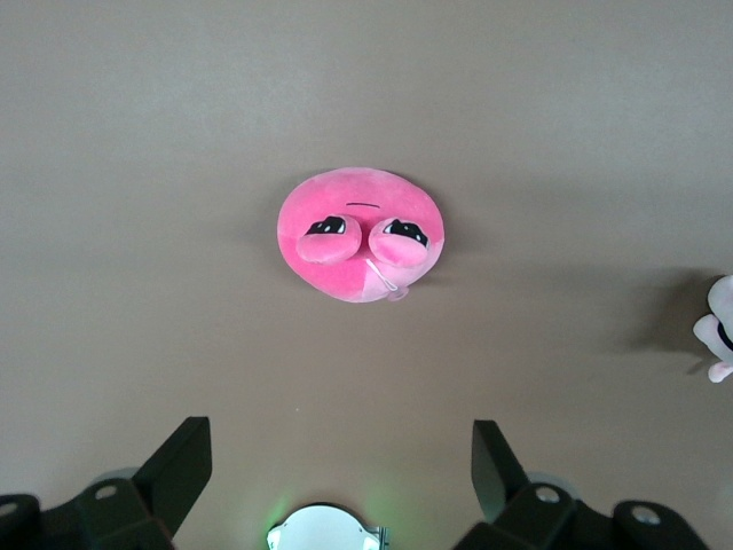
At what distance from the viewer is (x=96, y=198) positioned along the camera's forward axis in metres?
0.59

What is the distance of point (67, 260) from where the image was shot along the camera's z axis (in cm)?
61.9

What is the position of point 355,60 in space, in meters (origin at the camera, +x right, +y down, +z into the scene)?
(-0.016, -0.261, 0.526)

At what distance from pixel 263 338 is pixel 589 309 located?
1.481ft

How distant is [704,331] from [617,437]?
19.5cm

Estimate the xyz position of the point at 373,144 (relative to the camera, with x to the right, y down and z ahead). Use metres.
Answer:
(0.006, -0.168, 0.552)

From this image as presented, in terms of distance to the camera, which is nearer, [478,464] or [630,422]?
[478,464]

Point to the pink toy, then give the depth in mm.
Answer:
(360, 233), 416 mm

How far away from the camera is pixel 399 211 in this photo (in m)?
0.47

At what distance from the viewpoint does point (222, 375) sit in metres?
0.66

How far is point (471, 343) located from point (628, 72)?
381 millimetres

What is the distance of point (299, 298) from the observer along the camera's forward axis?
2.018 ft

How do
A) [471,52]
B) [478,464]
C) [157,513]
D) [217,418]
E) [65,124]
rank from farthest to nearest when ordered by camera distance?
[217,418]
[65,124]
[471,52]
[478,464]
[157,513]

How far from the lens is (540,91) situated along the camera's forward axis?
0.52 m

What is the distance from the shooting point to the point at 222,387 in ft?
2.17

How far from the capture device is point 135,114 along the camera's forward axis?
0.56 metres

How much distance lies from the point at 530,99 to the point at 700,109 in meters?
0.20

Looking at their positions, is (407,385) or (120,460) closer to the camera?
(407,385)
